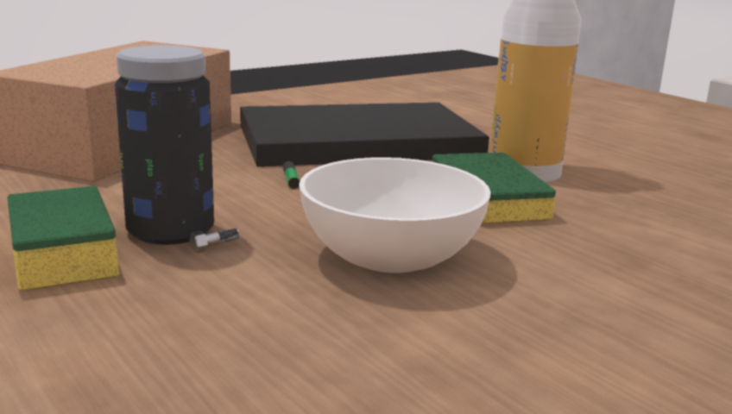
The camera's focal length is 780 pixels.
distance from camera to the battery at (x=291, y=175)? about 645 millimeters
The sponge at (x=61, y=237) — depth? about 456 millimeters
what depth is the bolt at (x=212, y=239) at about 522 millimeters
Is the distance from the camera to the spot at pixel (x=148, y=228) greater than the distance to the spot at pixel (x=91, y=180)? no
